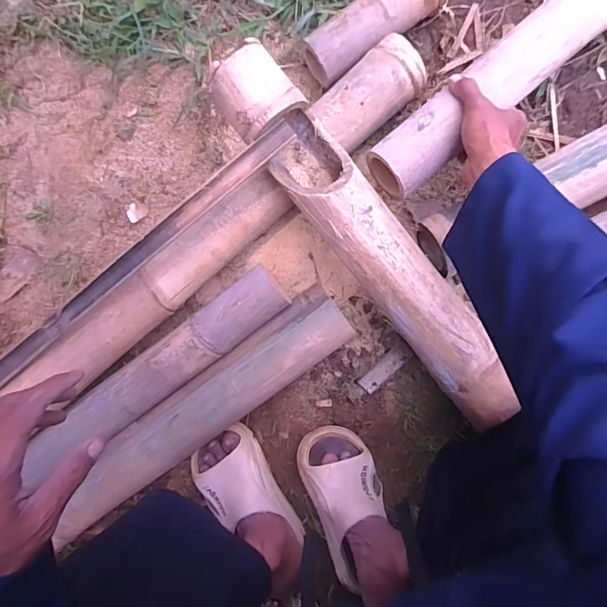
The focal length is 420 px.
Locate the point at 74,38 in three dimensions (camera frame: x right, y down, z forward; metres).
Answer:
(-0.350, -0.404, 0.644)

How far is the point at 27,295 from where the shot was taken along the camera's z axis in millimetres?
710

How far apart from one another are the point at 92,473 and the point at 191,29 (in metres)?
0.69

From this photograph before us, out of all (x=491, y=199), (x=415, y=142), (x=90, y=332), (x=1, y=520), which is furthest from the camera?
(x=90, y=332)

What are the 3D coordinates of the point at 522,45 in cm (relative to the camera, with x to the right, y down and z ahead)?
(26.4, -31.1, 50.7)

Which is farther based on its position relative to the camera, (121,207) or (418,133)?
(121,207)

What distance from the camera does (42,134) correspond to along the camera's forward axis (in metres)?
0.67

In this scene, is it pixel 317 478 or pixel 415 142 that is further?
pixel 317 478

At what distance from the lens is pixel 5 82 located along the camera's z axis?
659 millimetres

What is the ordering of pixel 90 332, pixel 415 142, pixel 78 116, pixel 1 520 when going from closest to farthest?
pixel 1 520 → pixel 415 142 → pixel 90 332 → pixel 78 116

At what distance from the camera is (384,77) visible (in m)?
0.58

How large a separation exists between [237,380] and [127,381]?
0.17m

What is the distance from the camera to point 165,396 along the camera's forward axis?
0.64 metres

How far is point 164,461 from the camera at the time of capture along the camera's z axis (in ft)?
2.00

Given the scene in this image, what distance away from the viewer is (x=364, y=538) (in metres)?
0.57

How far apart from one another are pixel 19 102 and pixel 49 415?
586 millimetres

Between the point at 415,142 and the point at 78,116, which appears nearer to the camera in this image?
the point at 415,142

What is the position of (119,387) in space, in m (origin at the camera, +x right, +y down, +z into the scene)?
(-0.269, 0.123, 0.616)

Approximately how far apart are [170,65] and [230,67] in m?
0.23

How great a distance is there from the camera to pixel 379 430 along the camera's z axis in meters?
0.68

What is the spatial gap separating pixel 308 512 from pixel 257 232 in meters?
0.46

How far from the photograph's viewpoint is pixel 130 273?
57.0 centimetres

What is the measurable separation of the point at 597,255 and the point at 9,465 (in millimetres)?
439
